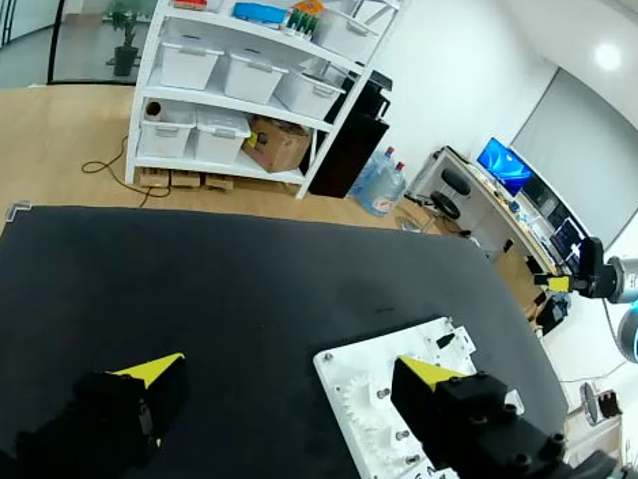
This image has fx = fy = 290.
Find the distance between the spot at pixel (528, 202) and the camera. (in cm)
~257.8 centimetres.

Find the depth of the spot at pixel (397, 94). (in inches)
~80.7 inches.

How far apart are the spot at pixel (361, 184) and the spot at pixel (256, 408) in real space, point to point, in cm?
~210.5 centimetres.

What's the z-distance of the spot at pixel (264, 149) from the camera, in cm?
~164.3 centimetres.

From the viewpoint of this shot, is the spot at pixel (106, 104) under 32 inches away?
No.

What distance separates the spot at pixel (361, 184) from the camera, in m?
~2.208 metres.

